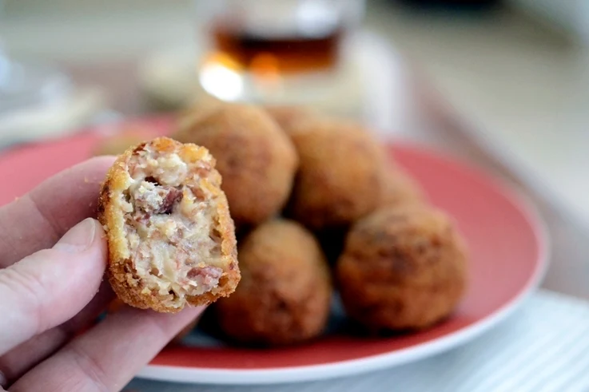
Tell me if the fried croquette seen at (x=167, y=227) would slide into a 17 mm opening without touching the sides.
no
Work out how far the fried croquette seen at (x=167, y=227) is from the camera's viewpoint. Answer in a sentence.
The distance from the camera to the fried croquette seen at (x=167, y=227) is 258 mm.
